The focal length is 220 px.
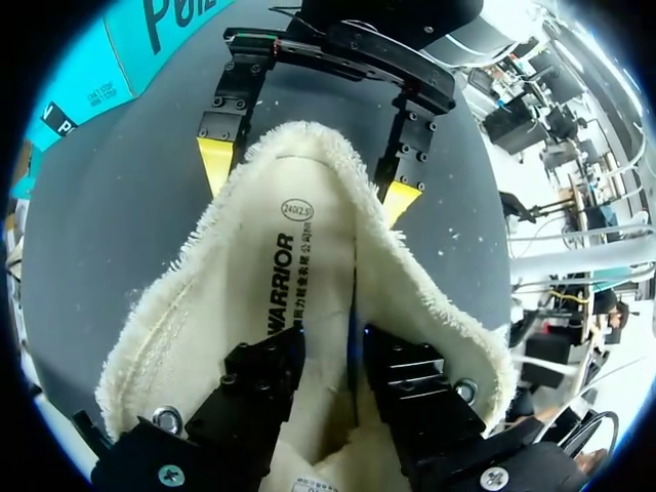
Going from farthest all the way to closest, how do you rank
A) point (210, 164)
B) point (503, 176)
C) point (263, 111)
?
point (503, 176) > point (263, 111) > point (210, 164)

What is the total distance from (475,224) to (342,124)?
0.507ft

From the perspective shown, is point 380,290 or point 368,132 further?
point 368,132

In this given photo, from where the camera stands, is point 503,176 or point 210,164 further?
point 503,176

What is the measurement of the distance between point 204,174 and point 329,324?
0.408ft

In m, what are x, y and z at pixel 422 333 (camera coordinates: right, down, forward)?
(0.037, 0.034, 0.084)

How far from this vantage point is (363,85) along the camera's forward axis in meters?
0.166

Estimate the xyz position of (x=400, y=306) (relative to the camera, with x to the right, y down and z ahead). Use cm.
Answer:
(2.8, 2.4, 9.3)

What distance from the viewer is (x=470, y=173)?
0.632ft

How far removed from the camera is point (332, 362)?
11.1cm

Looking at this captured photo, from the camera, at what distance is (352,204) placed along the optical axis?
111 mm

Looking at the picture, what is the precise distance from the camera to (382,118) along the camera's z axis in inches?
6.50

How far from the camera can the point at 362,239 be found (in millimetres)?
107

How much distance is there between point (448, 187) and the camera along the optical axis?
17.7cm

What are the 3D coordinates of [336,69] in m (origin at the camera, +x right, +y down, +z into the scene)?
(-0.001, -0.108, 0.093)

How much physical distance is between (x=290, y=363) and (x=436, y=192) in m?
0.171

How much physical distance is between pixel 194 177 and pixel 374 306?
0.139m

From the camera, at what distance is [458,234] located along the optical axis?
0.566 ft

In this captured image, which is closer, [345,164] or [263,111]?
[345,164]

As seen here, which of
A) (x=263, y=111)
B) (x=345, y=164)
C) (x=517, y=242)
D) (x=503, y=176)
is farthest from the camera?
(x=503, y=176)

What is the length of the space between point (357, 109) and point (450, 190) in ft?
0.368

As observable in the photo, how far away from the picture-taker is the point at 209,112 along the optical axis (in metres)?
0.071

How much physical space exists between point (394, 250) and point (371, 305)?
0.034 m
